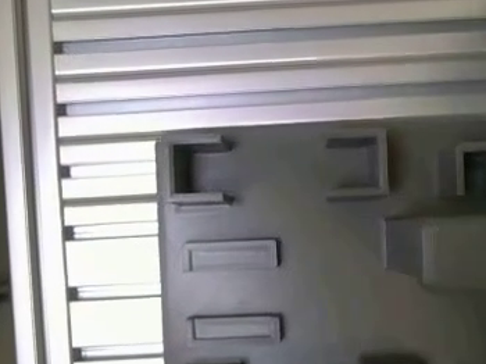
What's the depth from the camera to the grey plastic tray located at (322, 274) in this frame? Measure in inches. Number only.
13

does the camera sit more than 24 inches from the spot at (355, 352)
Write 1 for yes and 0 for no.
0

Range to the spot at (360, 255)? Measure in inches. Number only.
13

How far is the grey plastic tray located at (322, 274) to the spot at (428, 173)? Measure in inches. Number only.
4

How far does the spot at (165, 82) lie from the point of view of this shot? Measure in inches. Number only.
14

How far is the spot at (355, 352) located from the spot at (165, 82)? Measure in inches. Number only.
8

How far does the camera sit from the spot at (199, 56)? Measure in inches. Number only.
14

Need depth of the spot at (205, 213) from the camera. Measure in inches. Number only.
14

